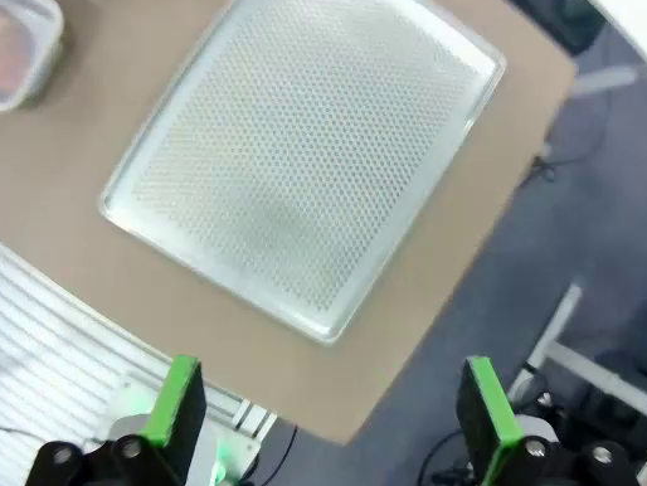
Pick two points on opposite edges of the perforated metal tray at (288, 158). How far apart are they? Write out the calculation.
Real size ~ 30.7 cm
Edges: (190, 58), (421, 204)
Apparent size = sqrt((421 - 190)**2 + (204 - 58)**2) = 273 px
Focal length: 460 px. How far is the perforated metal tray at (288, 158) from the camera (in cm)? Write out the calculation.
Depth = focal length * real size / apparent size = 460 * 30.7 / 273 = 51.7 cm
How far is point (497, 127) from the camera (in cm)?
52.4
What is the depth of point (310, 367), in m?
0.523
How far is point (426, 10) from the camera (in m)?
0.493
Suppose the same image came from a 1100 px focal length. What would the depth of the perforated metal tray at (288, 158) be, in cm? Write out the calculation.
Depth = focal length * real size / apparent size = 1100 * 30.7 / 273 = 123.7 cm
